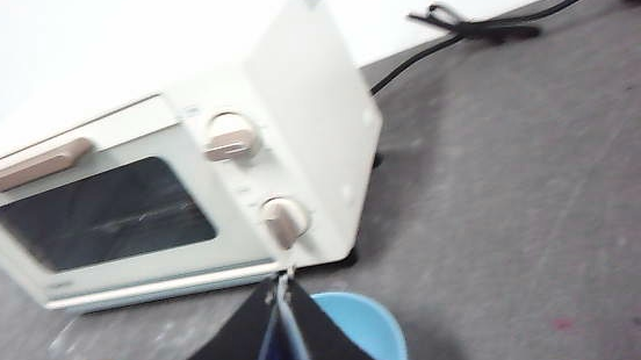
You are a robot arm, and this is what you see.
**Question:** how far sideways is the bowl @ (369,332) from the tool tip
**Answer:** 55 mm right

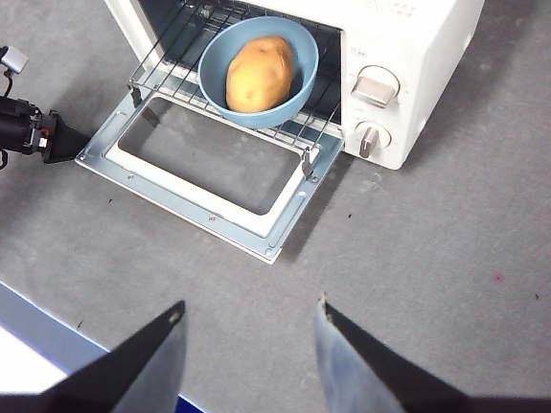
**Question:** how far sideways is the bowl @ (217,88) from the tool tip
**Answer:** 36 mm left

